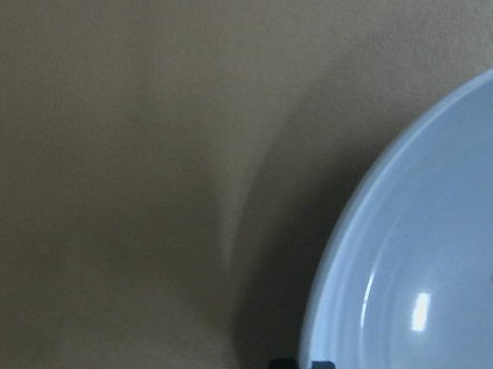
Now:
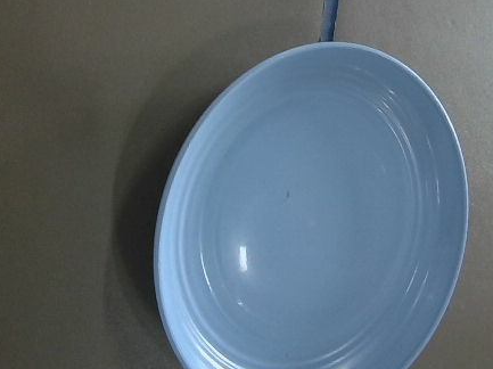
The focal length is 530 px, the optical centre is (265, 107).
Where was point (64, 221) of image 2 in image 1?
[155, 328]
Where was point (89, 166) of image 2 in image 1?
[189, 245]
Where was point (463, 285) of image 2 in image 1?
out of view
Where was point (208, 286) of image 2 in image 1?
out of view
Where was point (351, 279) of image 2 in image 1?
out of view
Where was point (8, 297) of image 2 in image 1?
out of view
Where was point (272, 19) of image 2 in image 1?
[447, 10]
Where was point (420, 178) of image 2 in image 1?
out of view
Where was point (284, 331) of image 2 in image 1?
out of view
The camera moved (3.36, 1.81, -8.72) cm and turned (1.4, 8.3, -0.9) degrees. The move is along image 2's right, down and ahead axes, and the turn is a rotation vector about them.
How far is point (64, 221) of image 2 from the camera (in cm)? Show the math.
Match in image 1: (155, 328)
Lens distortion: small
Corrected for the turn = (155, 328) rotated by (-1.4, -8.3, 0.9) degrees = (66, 351)
Shift in y = 351 - 221 = 130 px
Pixels from centre = 351 - 107 = 244 px
Depth = (focal length * move down - pixels from centre * move ahead) / shift = (530 * 1.81 - 244 * (-8.72)) / 130 = (959.3 - (-2127.68)) / 130 = 3086.98 / 130 = 23.7 cm
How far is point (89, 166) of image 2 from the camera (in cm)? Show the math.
Match in image 1: (189, 245)
Lens distortion: small
Corrected for the turn = (189, 245) rotated by (-1.4, -8.3, 0.9) degrees = (105, 262)
Shift in y = 262 - 166 = 96 px
Pixels from centre = 262 - 107 = 155 px
Depth = (focal length * move down - pixels from centre * move ahead) / shift = (530 * 1.81 - 155 * (-8.72)) / 96 = (959.3 - (-1351.6)) / 96 = 2310.9 / 96 = 24.1 cm
